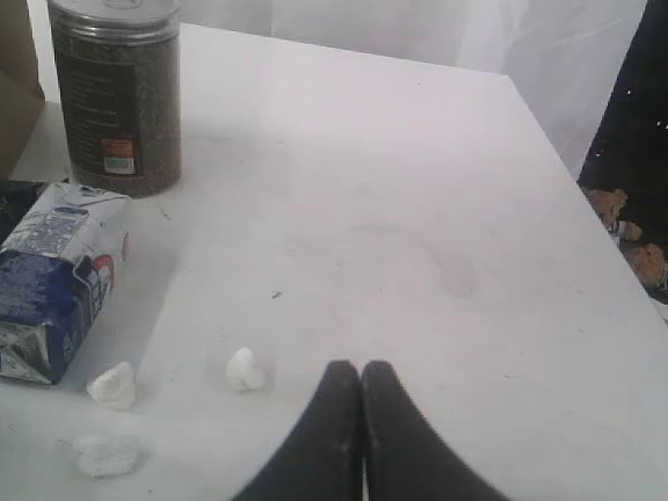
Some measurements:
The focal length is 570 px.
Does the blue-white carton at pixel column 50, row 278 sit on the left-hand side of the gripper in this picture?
Yes.
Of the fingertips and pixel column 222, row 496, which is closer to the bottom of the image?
Pixel column 222, row 496.
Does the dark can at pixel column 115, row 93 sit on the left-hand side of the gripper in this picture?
Yes.
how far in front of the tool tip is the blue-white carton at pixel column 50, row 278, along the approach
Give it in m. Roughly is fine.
0.14 metres.
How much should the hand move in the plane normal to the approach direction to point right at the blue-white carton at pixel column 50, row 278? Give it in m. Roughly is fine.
0.13 metres left / 0.03 metres down.
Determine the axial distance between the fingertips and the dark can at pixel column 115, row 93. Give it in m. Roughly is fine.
0.26 metres.
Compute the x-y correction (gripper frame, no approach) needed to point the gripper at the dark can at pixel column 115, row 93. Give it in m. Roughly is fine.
0.14 metres left / 0.04 metres up.
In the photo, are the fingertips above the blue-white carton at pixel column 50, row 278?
No.
